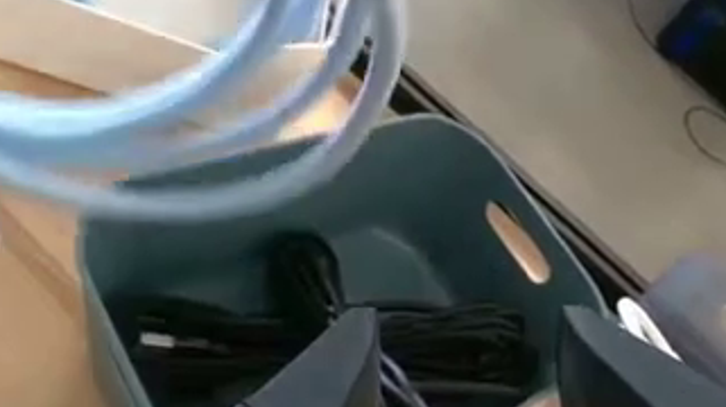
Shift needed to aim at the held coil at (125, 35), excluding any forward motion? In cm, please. The end effector points straight at the held coil at (125, 35) after shifting 14.8 cm to the left and 1.8 cm up.
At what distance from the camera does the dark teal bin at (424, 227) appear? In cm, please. The photo places the dark teal bin at (424, 227) at a depth of 41.0 cm.
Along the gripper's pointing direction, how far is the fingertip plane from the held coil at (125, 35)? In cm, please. In the pointing direction, the distance still to close between the jaws and the held coil at (125, 35) is 25.7 cm.
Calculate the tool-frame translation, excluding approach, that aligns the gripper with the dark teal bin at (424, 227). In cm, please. To center the dark teal bin at (424, 227) on the tool axis, the gripper moves 0.7 cm to the left and 9.0 cm down.
